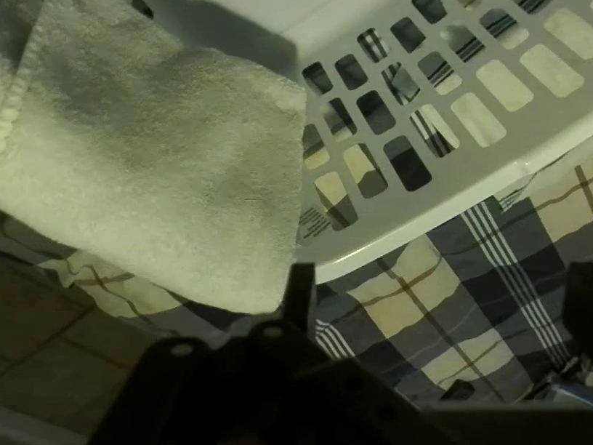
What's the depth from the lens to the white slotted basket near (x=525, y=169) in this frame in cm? Roughly 37.9 cm.
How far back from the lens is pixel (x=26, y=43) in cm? Roughly 29.4 cm.
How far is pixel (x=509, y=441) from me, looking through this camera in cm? Depth: 8.5 cm.
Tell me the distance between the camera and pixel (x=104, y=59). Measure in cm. I'd estimate 33.1 cm.
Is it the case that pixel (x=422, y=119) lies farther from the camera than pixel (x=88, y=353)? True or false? false
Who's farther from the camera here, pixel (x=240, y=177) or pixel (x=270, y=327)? It's pixel (x=240, y=177).
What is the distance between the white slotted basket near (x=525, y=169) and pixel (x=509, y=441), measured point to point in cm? Looks like 33.1 cm.
